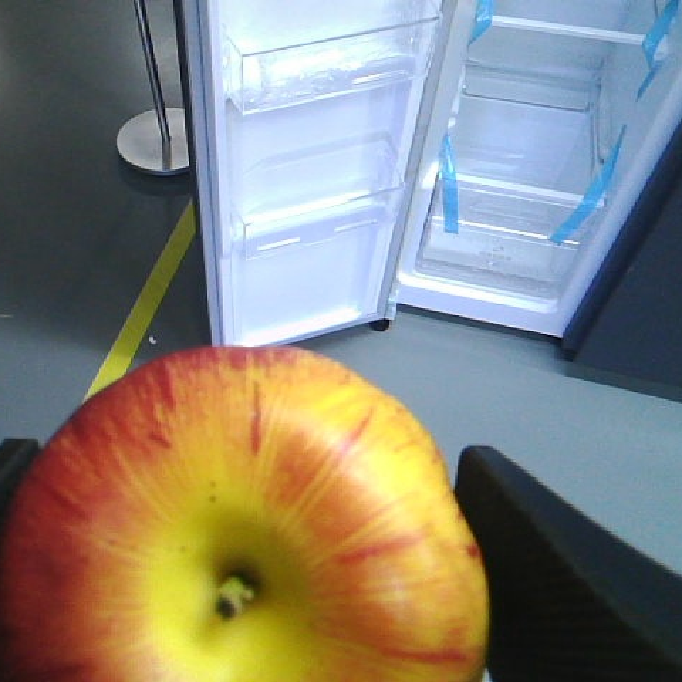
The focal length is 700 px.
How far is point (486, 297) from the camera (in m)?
1.472
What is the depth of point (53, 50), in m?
2.284
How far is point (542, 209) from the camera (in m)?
1.312
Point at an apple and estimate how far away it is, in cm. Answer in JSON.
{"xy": [240, 515], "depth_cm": 9.1}
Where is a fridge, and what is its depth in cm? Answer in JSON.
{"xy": [448, 157], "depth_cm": 131.7}
